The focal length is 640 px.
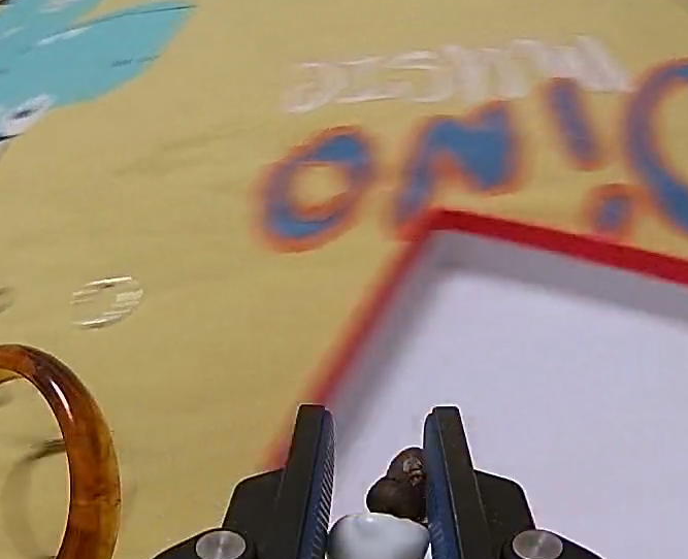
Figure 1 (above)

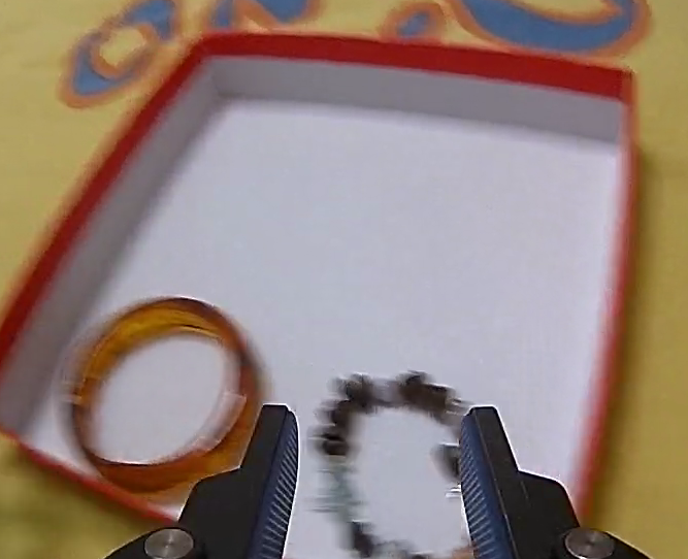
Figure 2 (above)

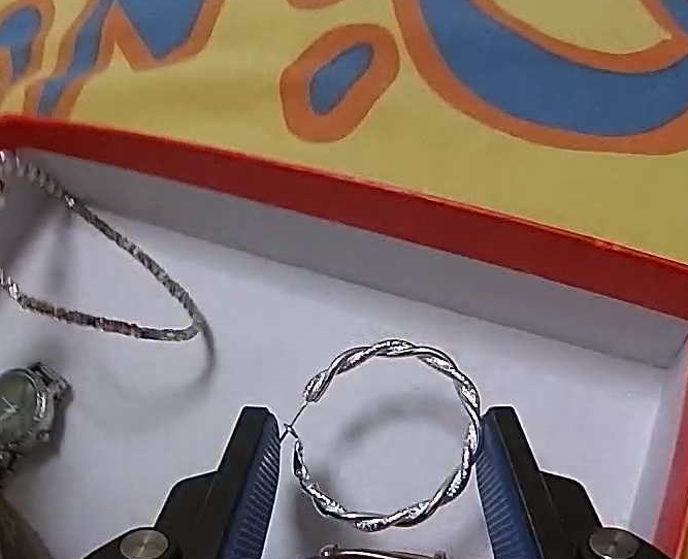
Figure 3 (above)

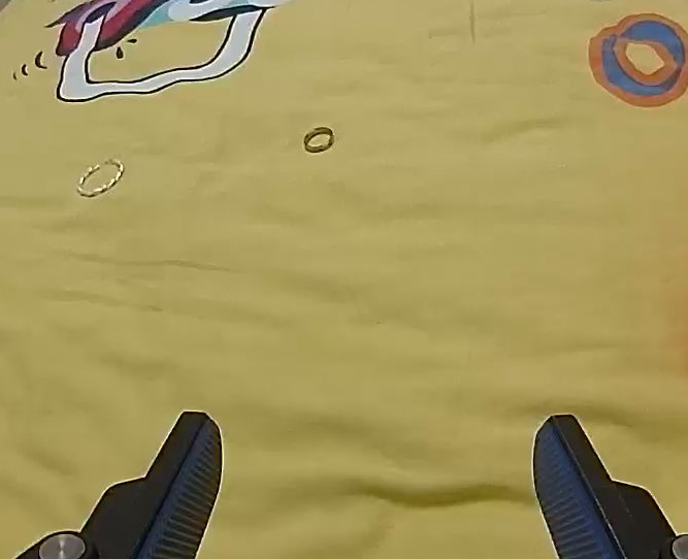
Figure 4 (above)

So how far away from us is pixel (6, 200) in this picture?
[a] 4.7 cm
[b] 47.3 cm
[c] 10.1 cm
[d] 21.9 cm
b
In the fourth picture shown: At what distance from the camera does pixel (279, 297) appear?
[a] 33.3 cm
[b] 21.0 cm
a
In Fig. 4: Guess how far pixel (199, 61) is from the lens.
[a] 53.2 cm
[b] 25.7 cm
a
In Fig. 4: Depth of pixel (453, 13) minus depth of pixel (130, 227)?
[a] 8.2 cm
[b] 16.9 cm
a
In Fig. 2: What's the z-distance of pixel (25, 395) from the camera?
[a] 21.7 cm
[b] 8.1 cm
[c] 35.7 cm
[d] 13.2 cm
a
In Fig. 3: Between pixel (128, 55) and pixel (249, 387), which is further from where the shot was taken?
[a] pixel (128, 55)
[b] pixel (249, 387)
a
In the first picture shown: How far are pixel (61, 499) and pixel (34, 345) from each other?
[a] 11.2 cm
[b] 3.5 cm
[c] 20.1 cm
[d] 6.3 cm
a
